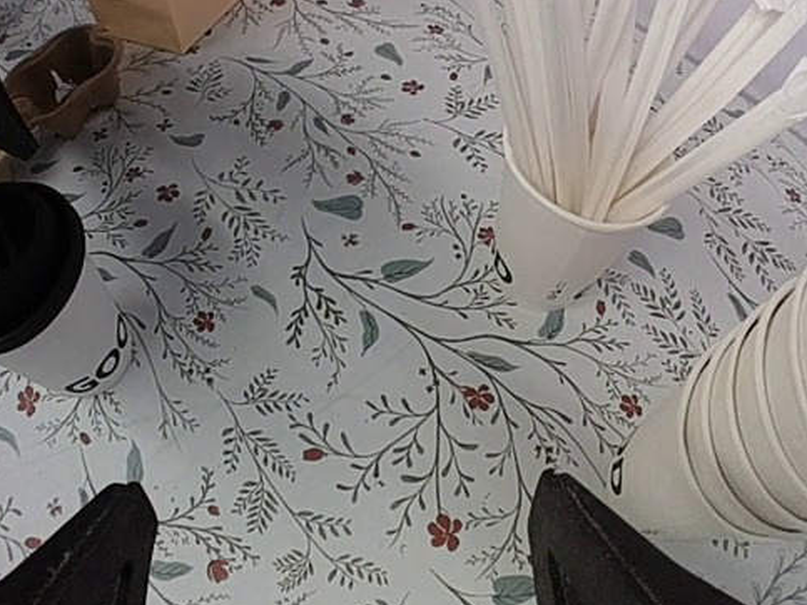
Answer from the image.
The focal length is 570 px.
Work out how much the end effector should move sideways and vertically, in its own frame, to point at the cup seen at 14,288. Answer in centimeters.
12.9 cm to the left, 2.5 cm down.
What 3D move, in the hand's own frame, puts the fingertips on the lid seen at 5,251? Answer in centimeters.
14.5 cm to the left, 2.1 cm down, 13.7 cm forward.
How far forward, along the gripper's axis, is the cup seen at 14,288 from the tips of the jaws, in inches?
4.5 in.
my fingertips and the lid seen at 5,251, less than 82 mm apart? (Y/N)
N.
